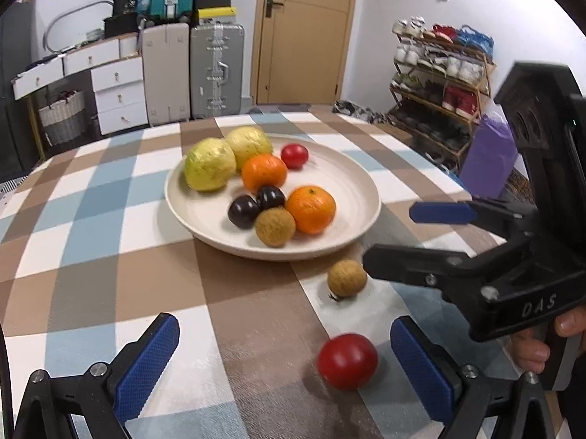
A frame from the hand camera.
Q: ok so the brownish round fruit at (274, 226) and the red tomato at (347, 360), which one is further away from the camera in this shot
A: brownish round fruit
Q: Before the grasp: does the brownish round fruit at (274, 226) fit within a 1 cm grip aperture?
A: no
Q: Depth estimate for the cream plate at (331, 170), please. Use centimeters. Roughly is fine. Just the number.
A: 28
